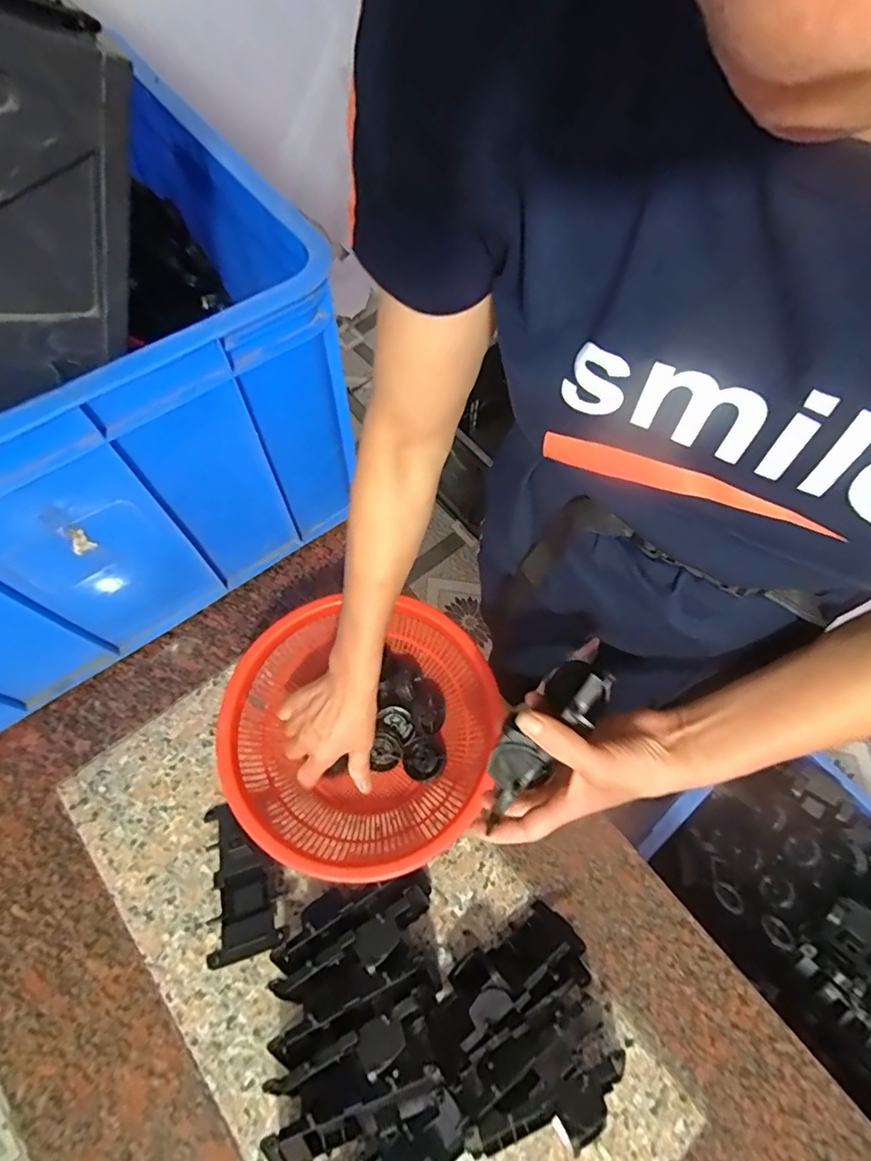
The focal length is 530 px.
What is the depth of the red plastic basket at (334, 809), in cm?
56.9
